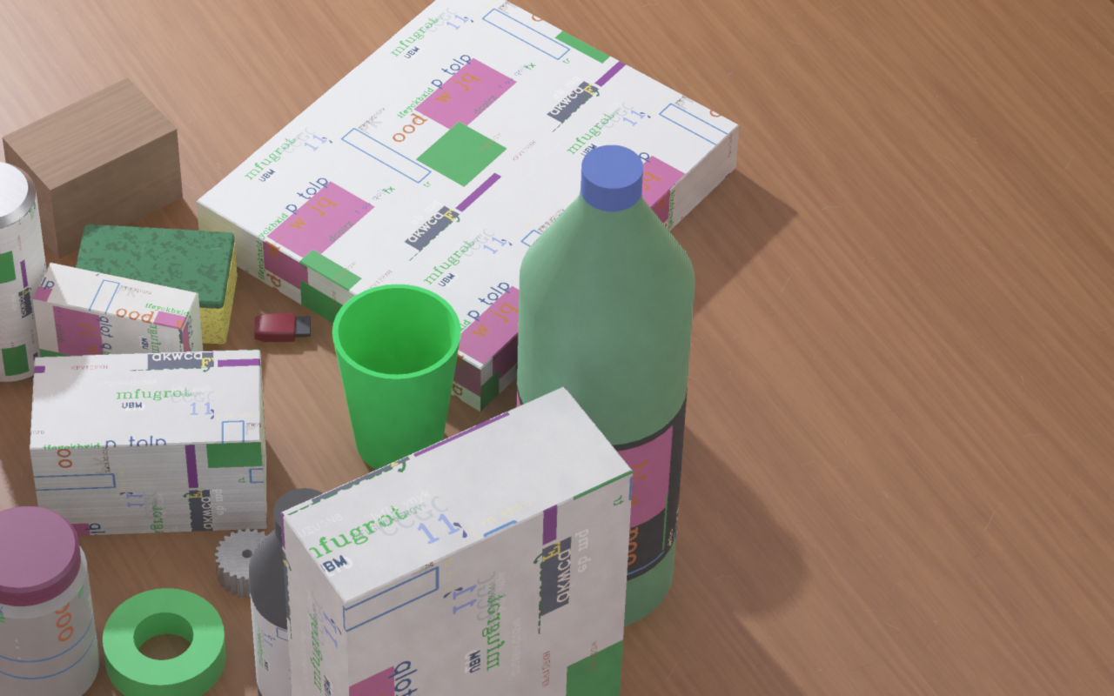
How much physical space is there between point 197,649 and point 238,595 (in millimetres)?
55

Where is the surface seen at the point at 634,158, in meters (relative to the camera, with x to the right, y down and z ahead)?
(0.038, -0.092, 1.642)

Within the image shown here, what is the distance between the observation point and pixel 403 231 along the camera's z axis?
1.99 metres

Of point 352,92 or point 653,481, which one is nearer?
point 653,481

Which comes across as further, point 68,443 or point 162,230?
point 162,230

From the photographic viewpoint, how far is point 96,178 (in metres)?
1.99

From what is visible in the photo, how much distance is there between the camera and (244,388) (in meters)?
1.85

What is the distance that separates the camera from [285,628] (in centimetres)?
172.3

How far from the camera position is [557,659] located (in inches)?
67.70

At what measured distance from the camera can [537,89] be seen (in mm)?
2068

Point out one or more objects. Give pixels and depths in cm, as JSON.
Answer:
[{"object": "plug", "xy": [281, 327], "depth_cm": 197.2}, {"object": "block", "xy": [97, 163], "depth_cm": 198.9}]

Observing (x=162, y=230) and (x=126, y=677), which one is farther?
(x=162, y=230)

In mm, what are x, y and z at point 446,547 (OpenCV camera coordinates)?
(-52, 94, 1607)

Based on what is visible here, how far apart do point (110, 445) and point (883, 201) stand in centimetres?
52.0

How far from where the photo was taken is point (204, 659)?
1798 millimetres

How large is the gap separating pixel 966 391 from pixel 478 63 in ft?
1.21

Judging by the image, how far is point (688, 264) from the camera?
1696 millimetres

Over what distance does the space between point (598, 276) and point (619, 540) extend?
5.21 inches
